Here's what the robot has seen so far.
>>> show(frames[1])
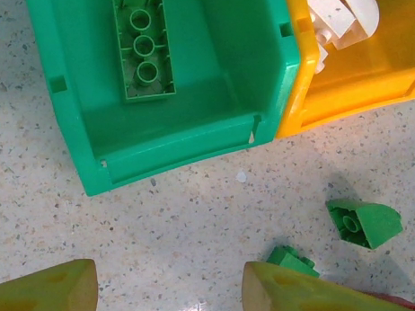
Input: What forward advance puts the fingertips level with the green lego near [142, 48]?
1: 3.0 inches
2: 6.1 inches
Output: 2: 6.1 inches
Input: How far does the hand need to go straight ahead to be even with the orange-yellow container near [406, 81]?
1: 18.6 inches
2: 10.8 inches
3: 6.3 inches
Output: 3: 6.3 inches
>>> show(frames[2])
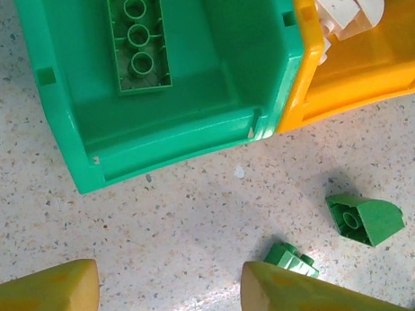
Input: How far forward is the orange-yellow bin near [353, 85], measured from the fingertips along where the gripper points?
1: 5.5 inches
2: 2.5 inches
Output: 1: 5.5 inches
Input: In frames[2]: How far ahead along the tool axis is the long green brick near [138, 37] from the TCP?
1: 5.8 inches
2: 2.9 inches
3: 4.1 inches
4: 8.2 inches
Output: 1: 5.8 inches
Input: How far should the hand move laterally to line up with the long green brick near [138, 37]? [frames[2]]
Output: Left by 0.8 inches.
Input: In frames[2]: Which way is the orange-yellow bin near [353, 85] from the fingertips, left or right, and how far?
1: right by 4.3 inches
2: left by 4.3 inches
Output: 1: right by 4.3 inches
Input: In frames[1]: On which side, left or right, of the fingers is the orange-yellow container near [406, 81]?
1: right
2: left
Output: 1: right
